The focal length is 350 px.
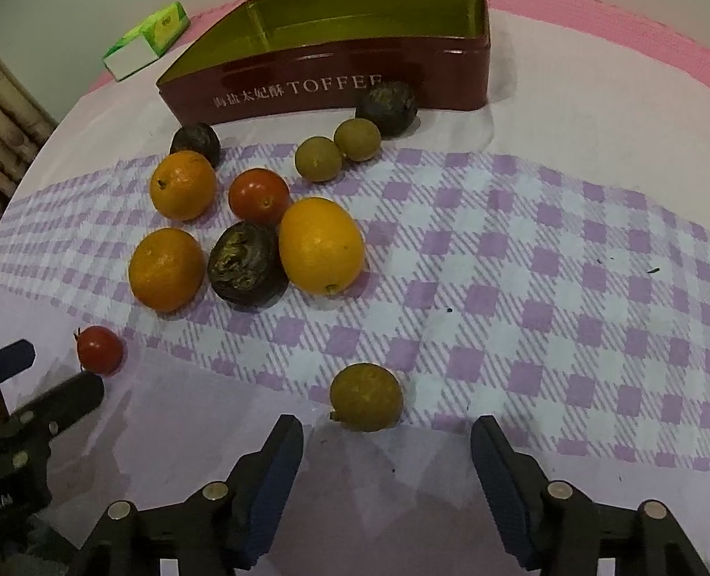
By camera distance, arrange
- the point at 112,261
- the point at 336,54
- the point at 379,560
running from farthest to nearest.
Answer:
the point at 112,261, the point at 336,54, the point at 379,560

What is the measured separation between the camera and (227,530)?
6.2cm

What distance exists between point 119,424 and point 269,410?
99 millimetres

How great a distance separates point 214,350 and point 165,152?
0.183 m

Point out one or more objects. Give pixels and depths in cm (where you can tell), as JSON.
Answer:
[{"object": "wrinkled dark passion fruit", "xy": [245, 264], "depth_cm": 14.5}, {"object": "green-and-white carton", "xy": [147, 42]}, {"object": "small round brownish-green longan", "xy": [367, 397], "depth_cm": 11.2}, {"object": "open dark-red rectangular TOFFEE tin", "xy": [332, 87], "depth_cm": 18.9}]

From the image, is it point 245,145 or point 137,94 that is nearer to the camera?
point 245,145

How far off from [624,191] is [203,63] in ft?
1.104

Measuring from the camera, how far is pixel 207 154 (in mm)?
196

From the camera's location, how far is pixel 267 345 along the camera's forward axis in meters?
0.150

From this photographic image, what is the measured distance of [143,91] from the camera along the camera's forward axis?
32.8 cm

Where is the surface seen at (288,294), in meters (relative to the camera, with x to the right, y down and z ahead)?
(-0.030, 0.003, 0.158)

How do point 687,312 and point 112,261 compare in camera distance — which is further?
point 112,261

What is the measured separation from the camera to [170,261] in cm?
15.0

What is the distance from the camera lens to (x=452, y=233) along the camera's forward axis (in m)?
0.152

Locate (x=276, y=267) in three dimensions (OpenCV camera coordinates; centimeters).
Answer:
(-3.4, -0.9, 15.0)

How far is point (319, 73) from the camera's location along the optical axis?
179mm

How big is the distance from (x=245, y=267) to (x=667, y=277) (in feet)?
0.651

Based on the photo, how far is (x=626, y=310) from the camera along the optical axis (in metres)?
0.120
